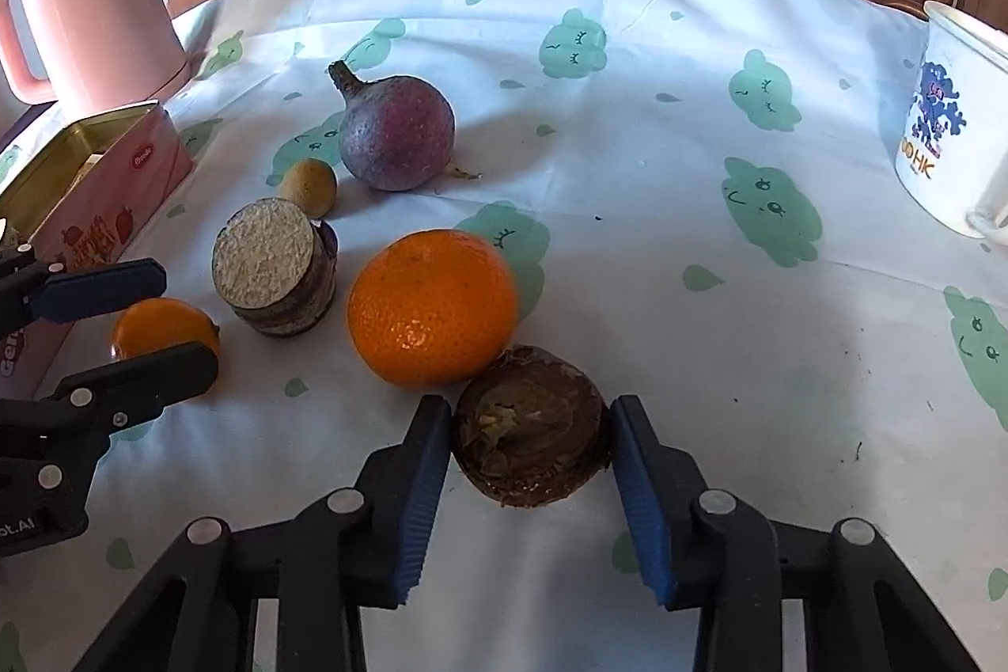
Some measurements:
If you moved straight from the lens to each object at the same pace, which trip, to the reddish round fruit at <395, 139> or the dark brown round fruit at <531, 418>, would be slower?
a. the reddish round fruit b. the dark brown round fruit
Answer: a
First claim: the reddish round fruit at <395, 139> is not nearer the camera than the orange at <434, 300>. Second claim: the orange at <434, 300> is not nearer the camera than the reddish round fruit at <395, 139>. Which is mistaken, the second claim or the first claim?
a. the second claim b. the first claim
Answer: a
